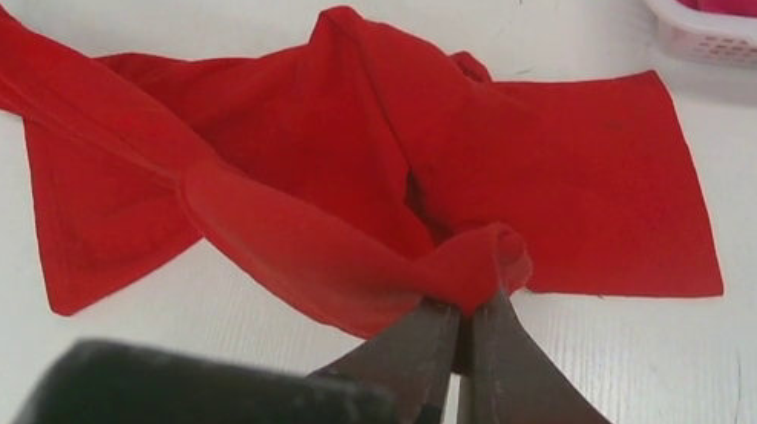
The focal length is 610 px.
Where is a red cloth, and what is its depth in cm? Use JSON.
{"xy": [360, 164], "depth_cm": 42.2}
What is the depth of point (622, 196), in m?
0.424
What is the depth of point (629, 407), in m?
0.396
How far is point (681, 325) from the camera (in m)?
0.412
